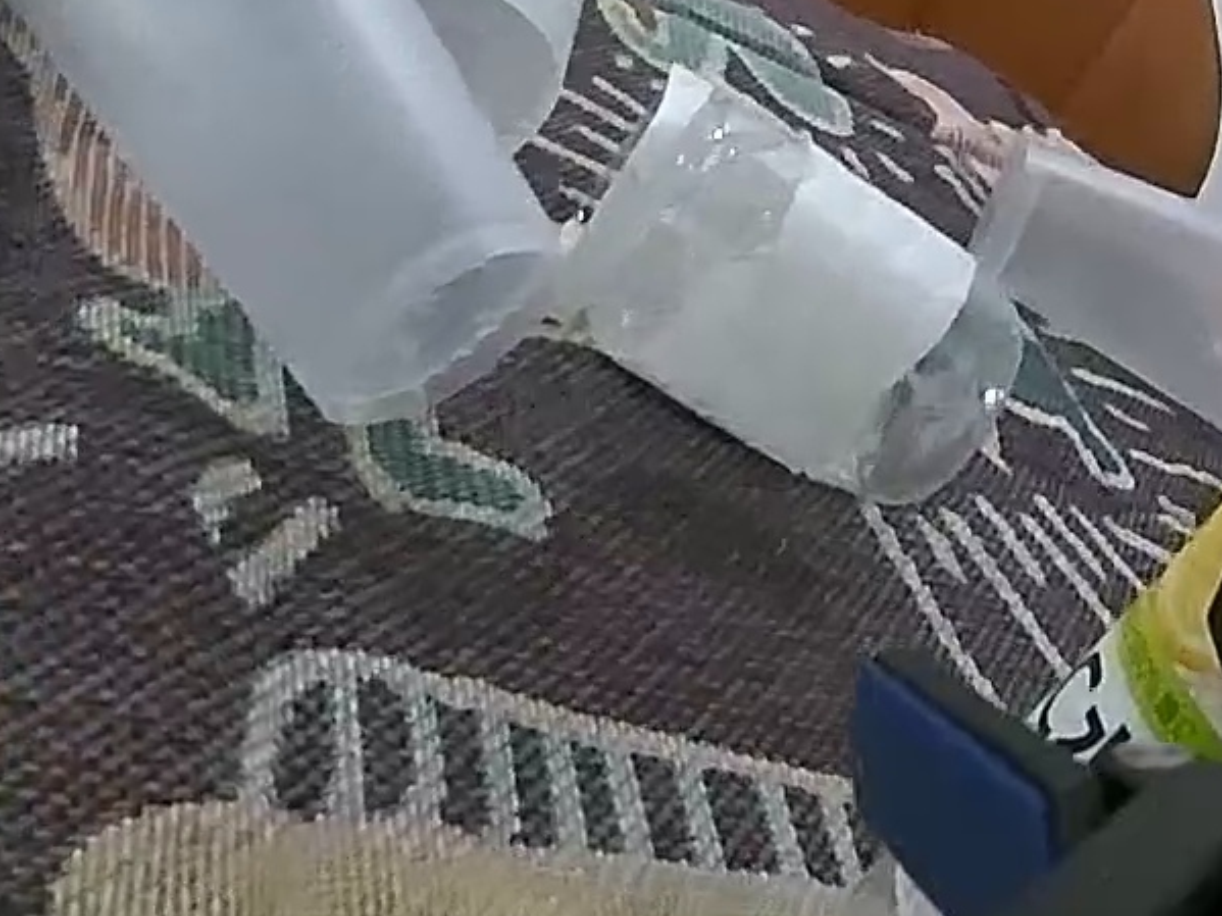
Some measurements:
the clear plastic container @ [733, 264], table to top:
2 inches
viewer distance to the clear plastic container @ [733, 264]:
13 inches
